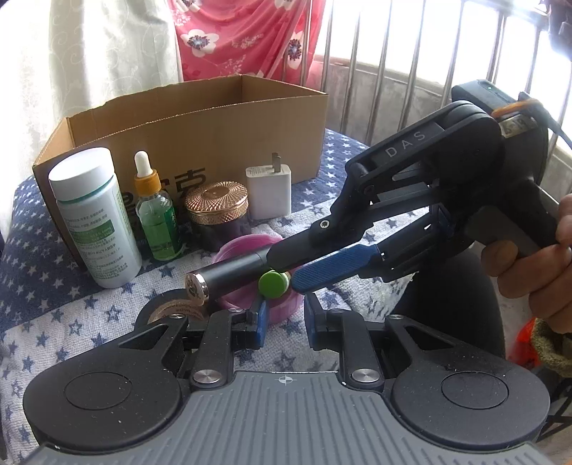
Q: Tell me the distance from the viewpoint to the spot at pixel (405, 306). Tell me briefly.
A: Somewhere near 20.9 cm.
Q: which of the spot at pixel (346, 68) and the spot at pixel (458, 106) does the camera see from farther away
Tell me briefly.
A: the spot at pixel (346, 68)
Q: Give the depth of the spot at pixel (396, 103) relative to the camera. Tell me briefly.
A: I'd say 93.5 cm.
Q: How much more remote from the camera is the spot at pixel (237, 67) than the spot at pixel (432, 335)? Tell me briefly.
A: By about 111.8 cm.
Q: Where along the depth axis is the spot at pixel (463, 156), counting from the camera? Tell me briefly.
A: That's 9.9 cm.
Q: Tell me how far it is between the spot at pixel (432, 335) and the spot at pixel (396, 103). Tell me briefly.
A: That's roughly 110.9 cm.
